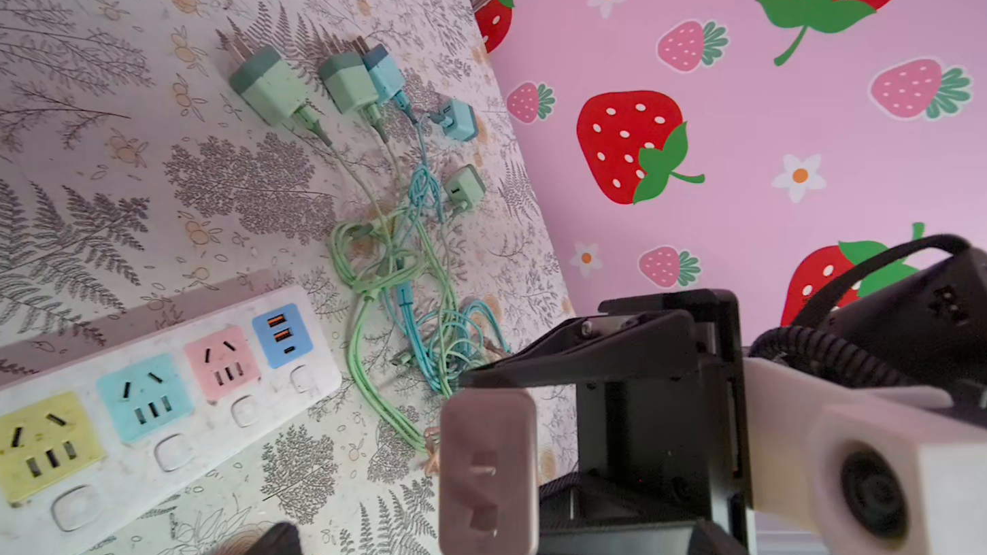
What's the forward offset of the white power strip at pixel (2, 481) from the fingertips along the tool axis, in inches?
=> 3.1 inches
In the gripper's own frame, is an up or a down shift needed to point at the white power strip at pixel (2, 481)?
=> down
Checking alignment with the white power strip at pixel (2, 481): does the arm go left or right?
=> left
